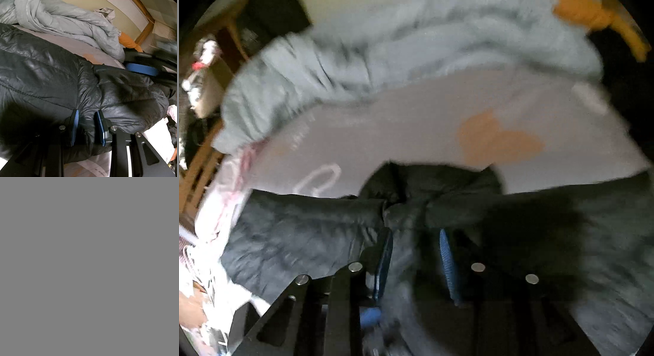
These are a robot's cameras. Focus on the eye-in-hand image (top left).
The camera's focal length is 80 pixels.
Which sits further from the lens, the orange cushion located at (128,40) or the crumpled pale blue duvet located at (66,23)?
a: the orange cushion b: the crumpled pale blue duvet
=> a
Length of the straight line joining the crumpled pale blue duvet located at (66,23) and the orange cushion located at (128,40)?
a: 0.708 meters b: 0.337 meters c: 0.160 meters
=> a
Is it pixel (83,66) or the black quilted puffer jacket located at (34,76) that's closer to the camera?
a: the black quilted puffer jacket located at (34,76) b: pixel (83,66)
=> a
Which is at a greater distance from the camera, pixel (113,44) or pixel (83,85)?
a: pixel (113,44) b: pixel (83,85)
=> a
How far back from the lens is pixel (86,37)?
a: 0.229 meters b: 0.490 meters c: 0.107 meters d: 0.050 meters
=> b
From the camera, how far is pixel (76,66)?
a: 0.153 meters b: 0.313 meters
=> a
